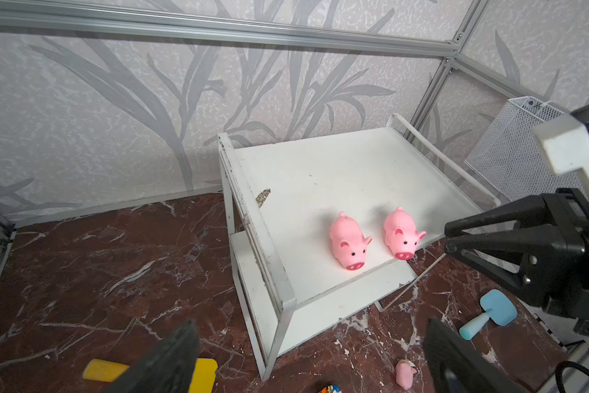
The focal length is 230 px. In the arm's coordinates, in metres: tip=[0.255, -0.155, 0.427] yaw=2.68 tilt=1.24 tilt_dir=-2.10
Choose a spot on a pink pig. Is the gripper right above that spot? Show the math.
Pink pig: pixel (403, 237)
Spot straight below the gripper: below the picture
Offset right in the picture ≈ 0.103 m
Offset up in the picture ≈ 0.100 m
Picture right, in the arm's axes = (cos(yaw), sin(yaw)) = (cos(2.68), sin(2.68)) = (-0.895, 0.445)
Picture up, in the arm's axes = (-sin(yaw), cos(yaw)) = (-0.445, -0.895)
Move = offset right × picture right + offset up × picture up = 0.103 × (-0.895, 0.445) + 0.100 × (-0.445, -0.895) = (-0.137, -0.044) m
New position = tip + move = (0.255, -0.155) + (-0.137, -0.044) = (0.118, -0.199) m
Length of the move = √((-0.137)² + (-0.044)²) = 0.144 m
Lined up (within 0.02 m)? 0.144 ≥ 0.02, so no
